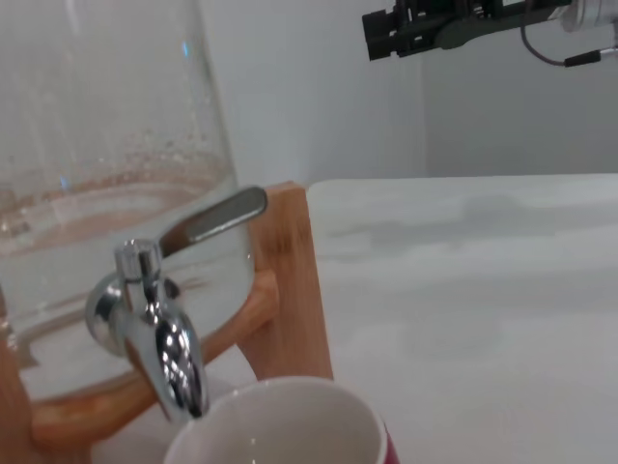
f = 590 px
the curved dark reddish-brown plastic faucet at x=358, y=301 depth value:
not in view
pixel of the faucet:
x=159, y=333
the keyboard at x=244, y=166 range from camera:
keyboard not visible
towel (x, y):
no towel in view
